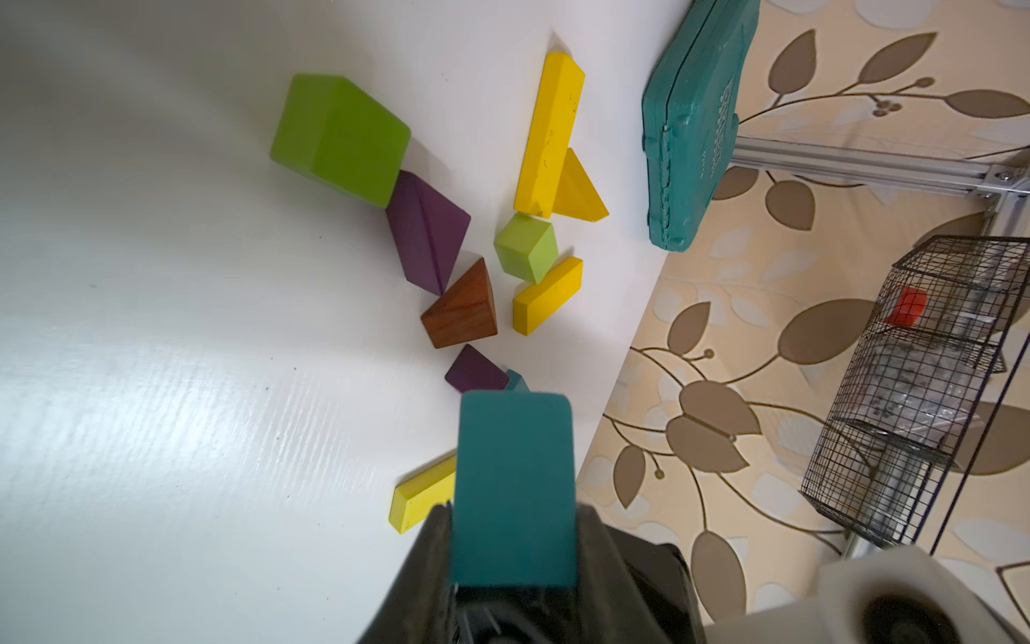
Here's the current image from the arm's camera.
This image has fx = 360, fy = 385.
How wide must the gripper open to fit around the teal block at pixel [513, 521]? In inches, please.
1.1 inches
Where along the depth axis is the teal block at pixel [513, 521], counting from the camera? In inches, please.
3.2 inches
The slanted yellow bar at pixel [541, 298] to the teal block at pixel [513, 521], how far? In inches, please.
8.8 inches
